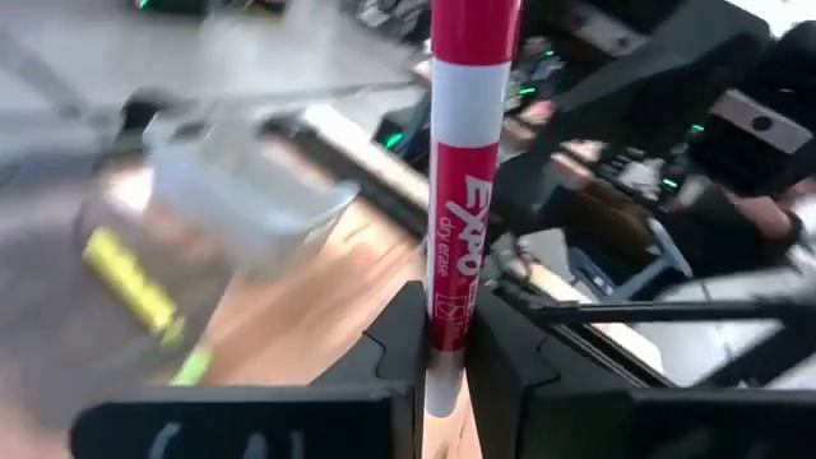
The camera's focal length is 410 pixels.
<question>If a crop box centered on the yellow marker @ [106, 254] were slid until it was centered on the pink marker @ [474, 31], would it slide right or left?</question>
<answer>Right</answer>
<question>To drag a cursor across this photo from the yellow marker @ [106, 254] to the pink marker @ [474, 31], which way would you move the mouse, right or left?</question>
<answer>Right</answer>
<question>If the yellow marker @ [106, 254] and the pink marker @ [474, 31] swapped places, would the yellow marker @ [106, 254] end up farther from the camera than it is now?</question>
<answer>No</answer>
